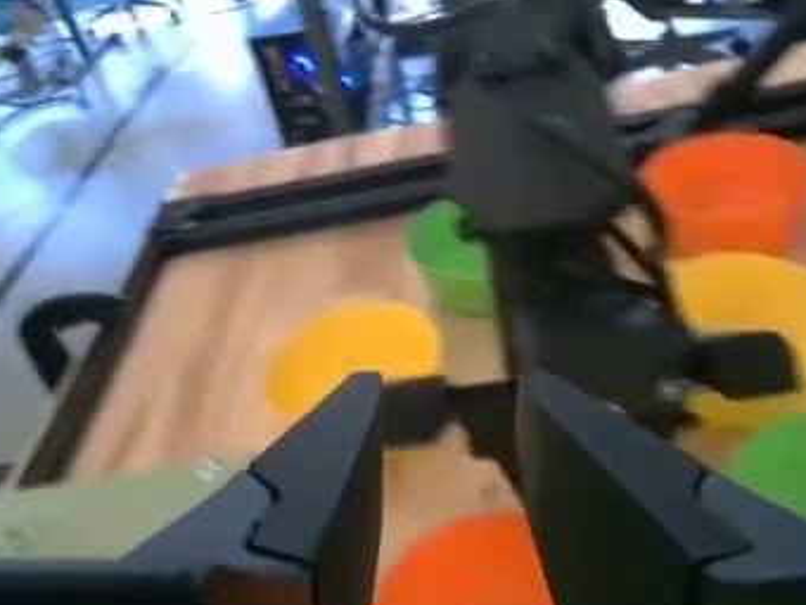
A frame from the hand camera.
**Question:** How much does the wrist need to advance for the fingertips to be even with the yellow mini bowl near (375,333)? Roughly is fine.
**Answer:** 40 cm.

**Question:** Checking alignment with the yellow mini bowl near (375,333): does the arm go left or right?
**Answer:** Left.

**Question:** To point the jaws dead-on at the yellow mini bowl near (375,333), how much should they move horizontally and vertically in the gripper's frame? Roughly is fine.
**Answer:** 2 cm to the left, 16 cm down.

